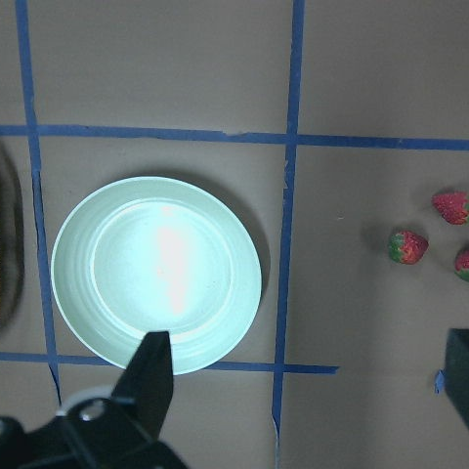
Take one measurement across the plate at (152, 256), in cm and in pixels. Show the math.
Real span ≈ 19.6 cm
Opposite edges: (52, 260), (260, 287)
Span in the image = √((260 - 52)² + (287 - 260)²) = 210 px
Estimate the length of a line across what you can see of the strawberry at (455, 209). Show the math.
Real span ≈ 2.9 cm
Opposite edges: (455, 191), (455, 224)
Span in the image = 224 - 191 = 33 px
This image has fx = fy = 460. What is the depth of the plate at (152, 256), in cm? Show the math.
Distance from the camera = focal length × real span / span in the image = 460 × 19.6 / 210 = 42.9 cm
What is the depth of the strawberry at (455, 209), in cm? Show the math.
Distance from the camera = focal length × real span / span in the image = 460 × 2.9 / 33 = 40.4 cm
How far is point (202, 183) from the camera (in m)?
0.43
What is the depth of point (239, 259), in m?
0.43
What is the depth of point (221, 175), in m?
0.43
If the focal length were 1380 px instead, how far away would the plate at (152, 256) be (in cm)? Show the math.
Distance from the camera = focal length × real span / span in the image = 1380 × 19.6 / 210 = 128.8 cm
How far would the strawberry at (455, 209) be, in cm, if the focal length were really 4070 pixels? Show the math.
Distance from the camera = focal length × real span / span in the image = 4070 × 2.9 / 33 = 357.7 cm
